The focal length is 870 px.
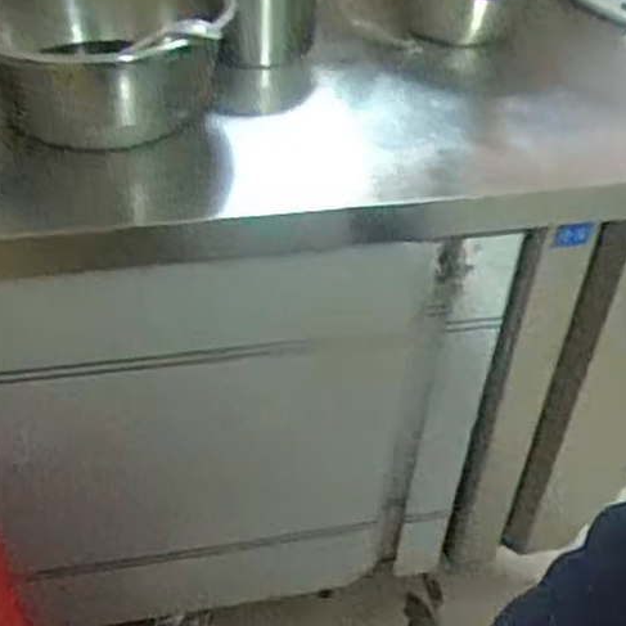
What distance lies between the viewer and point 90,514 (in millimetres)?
913

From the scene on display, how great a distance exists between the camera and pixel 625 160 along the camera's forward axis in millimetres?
870

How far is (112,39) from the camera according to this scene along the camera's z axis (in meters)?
0.81

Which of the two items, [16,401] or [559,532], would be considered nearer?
[16,401]

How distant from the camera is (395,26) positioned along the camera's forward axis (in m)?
0.87

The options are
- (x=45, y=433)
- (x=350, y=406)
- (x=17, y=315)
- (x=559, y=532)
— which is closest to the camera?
(x=17, y=315)

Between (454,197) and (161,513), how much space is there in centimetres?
47.5

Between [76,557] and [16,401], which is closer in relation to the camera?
[16,401]

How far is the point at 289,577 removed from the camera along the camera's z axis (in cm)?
105.7

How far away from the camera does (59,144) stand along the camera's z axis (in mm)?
732

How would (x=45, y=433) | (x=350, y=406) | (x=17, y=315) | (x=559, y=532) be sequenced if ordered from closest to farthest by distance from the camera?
(x=17, y=315) < (x=45, y=433) < (x=350, y=406) < (x=559, y=532)

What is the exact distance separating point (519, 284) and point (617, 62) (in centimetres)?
28.2

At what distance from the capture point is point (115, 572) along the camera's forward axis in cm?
97.3

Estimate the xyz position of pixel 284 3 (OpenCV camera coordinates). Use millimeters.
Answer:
(-27, -298, 825)

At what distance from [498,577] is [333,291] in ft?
2.28

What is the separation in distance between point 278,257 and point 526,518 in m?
0.63

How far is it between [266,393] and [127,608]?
1.141 feet

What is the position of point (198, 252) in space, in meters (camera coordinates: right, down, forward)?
(-0.093, -0.049, 0.704)

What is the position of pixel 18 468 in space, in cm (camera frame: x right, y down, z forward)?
(-28.8, 15.2, 84.6)

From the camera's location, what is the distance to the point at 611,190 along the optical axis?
74.6 centimetres

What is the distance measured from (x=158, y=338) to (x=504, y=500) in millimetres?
562

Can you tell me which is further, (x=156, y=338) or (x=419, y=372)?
(x=419, y=372)

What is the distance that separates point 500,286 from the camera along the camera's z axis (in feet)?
2.72
